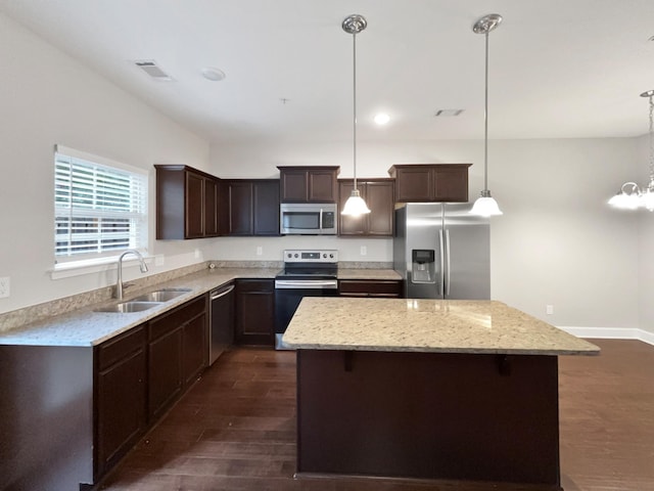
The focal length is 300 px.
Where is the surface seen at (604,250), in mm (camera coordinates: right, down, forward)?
(3848, 64, 4207)

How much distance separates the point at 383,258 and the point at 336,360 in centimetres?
278

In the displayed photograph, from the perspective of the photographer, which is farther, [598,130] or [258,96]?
[598,130]

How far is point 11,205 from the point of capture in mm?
1854

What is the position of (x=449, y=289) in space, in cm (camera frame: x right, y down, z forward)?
(141, 51, 351)

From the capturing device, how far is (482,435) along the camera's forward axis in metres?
1.77

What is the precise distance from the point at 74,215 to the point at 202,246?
6.62 ft

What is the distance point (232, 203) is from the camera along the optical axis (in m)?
4.33

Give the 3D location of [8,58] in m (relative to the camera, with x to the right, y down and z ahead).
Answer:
(-1.91, -1.12, 1.82)

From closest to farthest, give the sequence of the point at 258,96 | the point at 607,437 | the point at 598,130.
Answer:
the point at 607,437 < the point at 258,96 < the point at 598,130

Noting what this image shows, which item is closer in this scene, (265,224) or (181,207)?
(181,207)

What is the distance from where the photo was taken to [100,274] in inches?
98.6

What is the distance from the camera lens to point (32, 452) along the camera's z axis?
5.55 feet

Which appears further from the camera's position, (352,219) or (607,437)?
(352,219)

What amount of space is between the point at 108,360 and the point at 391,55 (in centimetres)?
278

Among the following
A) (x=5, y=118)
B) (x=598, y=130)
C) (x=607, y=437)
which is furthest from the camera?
(x=598, y=130)

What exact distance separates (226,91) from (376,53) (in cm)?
144

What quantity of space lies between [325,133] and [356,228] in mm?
1351

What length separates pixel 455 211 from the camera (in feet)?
11.6

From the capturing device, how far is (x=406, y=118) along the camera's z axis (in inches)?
139

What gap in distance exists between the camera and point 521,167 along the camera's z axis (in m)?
4.29

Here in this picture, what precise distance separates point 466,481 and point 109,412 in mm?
2146

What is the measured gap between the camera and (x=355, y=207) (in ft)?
7.07
